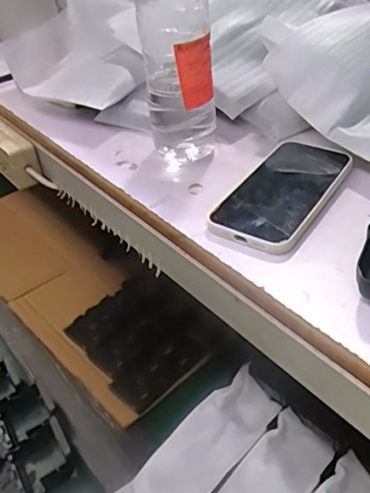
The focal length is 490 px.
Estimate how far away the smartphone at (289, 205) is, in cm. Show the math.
Opposite edges: (240, 242), (333, 149)
Actual size parallel to the image plane ≈ 11.6 cm
Apparent size = √((333 - 240)² + (242 - 149)²) = 132 px
Distance from the camera = focal length · actual size / apparent size = 490 · 11.6 / 132 = 43.1 cm
